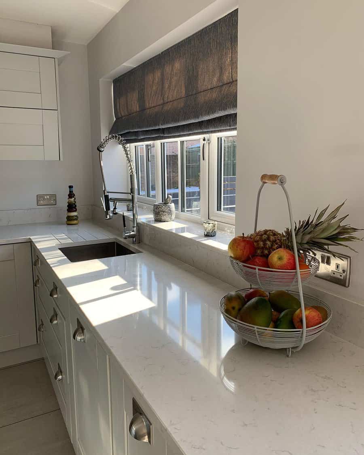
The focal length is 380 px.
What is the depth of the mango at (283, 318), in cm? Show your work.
Opposite edges: (287, 309), (287, 329)
Actual size ≈ 5.3 cm
Size in the image = 329 - 309 = 20 px
Depth = focal length * actual size / size in the image = 380 * 5.3 / 20 = 100.7 cm
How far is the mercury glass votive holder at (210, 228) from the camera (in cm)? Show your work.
Opposite edges: (209, 220), (209, 237)
Actual size ≈ 8.8 cm
Size in the image = 237 - 220 = 17 px
Depth = focal length * actual size / size in the image = 380 * 8.8 / 17 = 196.7 cm
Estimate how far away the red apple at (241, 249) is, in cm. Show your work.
Opposite edges: (227, 249), (255, 249)
Actual size ≈ 7.8 cm
Size in the image = 255 - 227 = 28 px
Depth = focal length * actual size / size in the image = 380 * 7.8 / 28 = 105.9 cm
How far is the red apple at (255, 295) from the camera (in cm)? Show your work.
Opposite edges: (244, 296), (267, 294)
Actual size ≈ 7.0 cm
Size in the image = sqrt((267 - 244)^2 + (296 - 294)^2) = 23 px
Depth = focal length * actual size / size in the image = 380 * 7.0 / 23 = 115.7 cm
